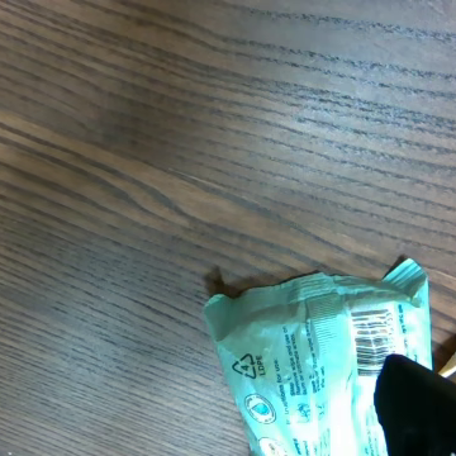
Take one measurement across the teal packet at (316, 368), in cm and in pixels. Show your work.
Actual span: about 7.3 cm
Opposite edges: (228, 382), (430, 352)
Span in the image = sqrt((430 - 228)^2 + (382 - 352)^2) = 204 px
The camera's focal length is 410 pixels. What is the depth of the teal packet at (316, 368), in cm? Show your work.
Distance from the camera = focal length * actual span / span in the image = 410 * 7.3 / 204 = 14.7 cm
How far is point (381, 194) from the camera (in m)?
0.150
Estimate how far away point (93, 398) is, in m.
0.190
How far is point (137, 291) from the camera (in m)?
0.172
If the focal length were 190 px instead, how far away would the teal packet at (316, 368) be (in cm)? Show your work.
Distance from the camera = focal length * actual span / span in the image = 190 * 7.3 / 204 = 6.8 cm
